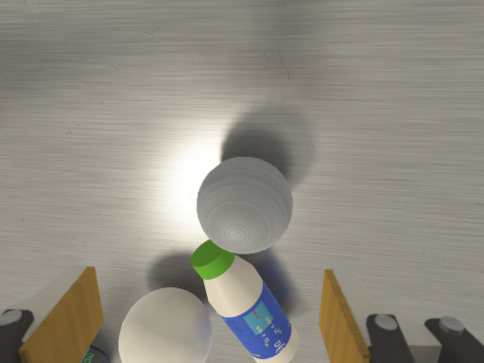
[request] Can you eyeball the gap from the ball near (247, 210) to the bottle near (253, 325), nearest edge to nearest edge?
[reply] approx. 0.015 meters
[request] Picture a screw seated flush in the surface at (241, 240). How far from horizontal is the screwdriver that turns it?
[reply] approx. 81°
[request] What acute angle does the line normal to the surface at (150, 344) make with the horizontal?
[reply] approx. 41°
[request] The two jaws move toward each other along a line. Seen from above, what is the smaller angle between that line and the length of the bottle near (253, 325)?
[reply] approx. 61°
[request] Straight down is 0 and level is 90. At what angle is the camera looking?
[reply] approx. 31°
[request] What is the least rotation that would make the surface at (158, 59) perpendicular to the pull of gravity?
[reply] approx. 0°
